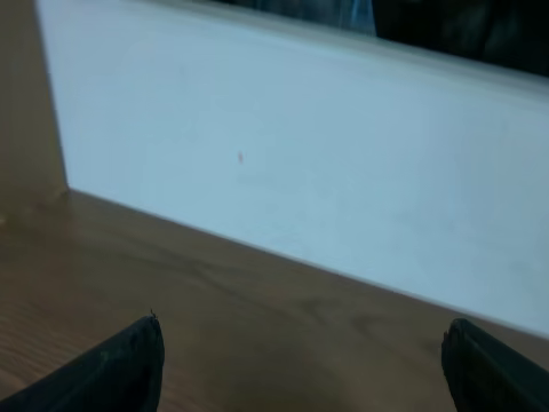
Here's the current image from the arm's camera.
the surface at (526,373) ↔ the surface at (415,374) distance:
51 cm
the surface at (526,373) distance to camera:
6 cm
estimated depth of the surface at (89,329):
50 cm
